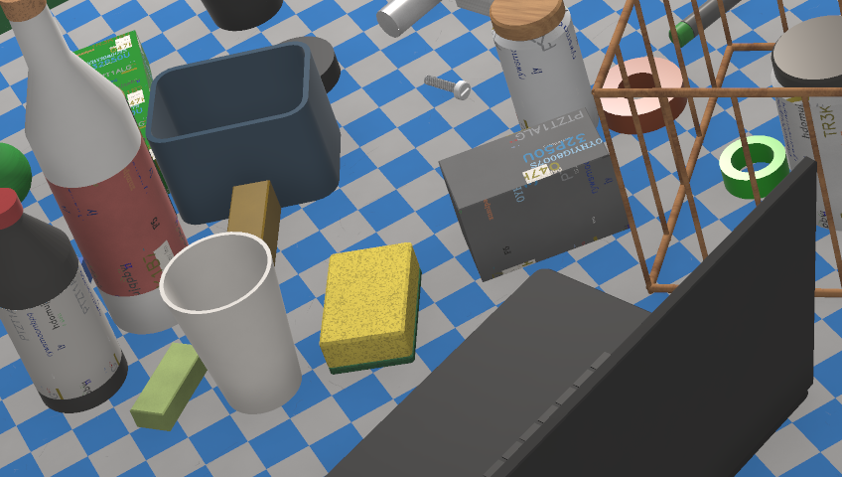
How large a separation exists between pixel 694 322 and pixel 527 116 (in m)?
0.462

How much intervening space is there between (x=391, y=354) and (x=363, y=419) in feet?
0.179

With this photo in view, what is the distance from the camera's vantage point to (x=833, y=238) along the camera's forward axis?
5.609 ft

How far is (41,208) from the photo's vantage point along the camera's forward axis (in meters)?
2.064

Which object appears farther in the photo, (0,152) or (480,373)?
(0,152)

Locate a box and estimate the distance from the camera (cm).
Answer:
(534, 194), 181.8 cm

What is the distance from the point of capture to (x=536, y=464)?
1.415 meters

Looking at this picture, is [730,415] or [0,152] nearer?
[730,415]

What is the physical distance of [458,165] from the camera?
6.061 feet

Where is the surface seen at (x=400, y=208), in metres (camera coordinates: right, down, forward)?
(-0.016, -0.023, 1.945)

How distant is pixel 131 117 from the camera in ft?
5.995

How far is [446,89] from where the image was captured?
6.653 feet

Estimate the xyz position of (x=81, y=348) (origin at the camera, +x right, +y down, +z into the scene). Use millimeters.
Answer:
(-245, 79, 1835)

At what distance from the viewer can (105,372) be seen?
185.9 cm

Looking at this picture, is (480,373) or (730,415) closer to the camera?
(730,415)

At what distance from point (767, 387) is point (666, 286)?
0.185m

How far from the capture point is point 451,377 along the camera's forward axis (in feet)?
5.824

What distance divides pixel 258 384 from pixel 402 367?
10.4 centimetres
